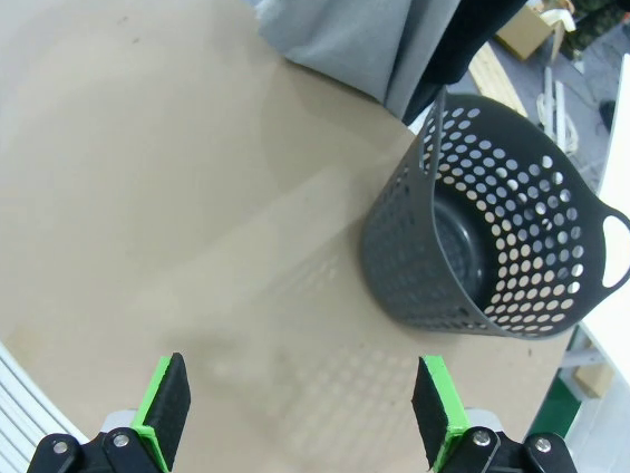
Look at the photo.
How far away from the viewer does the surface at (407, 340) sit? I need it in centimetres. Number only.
48
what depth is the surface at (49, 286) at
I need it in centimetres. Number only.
38
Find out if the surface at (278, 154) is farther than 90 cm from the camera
no
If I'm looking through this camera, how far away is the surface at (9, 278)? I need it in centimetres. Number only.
37
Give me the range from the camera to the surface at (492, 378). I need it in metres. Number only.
0.50
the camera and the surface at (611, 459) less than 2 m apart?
yes
